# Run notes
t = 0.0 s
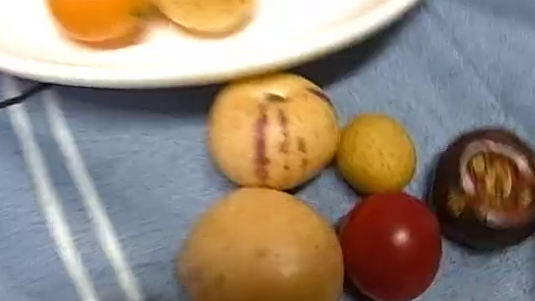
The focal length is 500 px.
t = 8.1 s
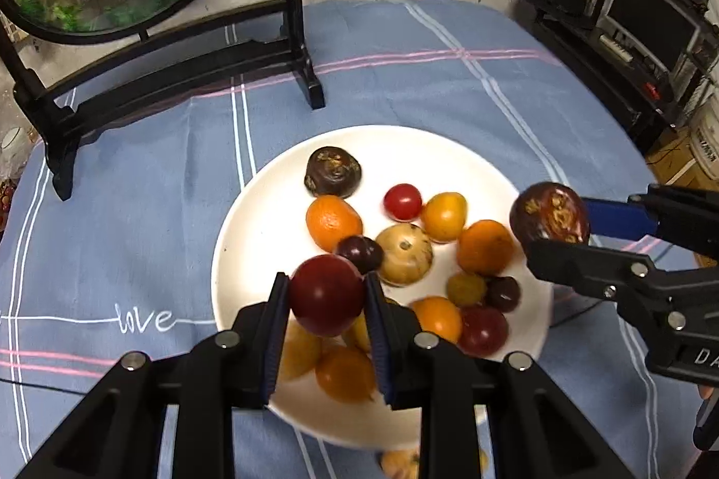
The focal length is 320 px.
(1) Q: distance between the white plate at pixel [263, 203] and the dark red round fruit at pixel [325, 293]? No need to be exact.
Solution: about 15 centimetres
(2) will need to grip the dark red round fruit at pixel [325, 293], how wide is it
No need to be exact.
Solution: about 3 centimetres
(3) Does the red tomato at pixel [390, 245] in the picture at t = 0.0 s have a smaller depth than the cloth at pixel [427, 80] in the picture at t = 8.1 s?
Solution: yes
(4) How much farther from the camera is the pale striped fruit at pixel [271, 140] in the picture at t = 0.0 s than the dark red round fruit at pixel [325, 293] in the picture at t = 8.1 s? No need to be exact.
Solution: 3 centimetres
